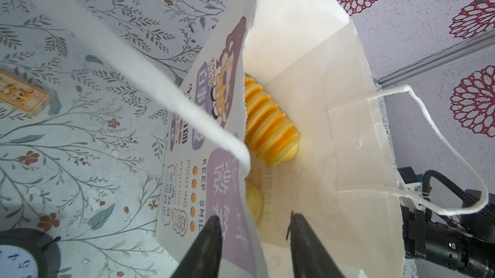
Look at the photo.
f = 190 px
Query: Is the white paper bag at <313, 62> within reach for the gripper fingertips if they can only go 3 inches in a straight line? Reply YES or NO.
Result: NO
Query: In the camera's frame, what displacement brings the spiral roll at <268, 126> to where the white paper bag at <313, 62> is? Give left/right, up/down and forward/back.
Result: 2.0 inches right, 2.7 inches up, 0.3 inches back
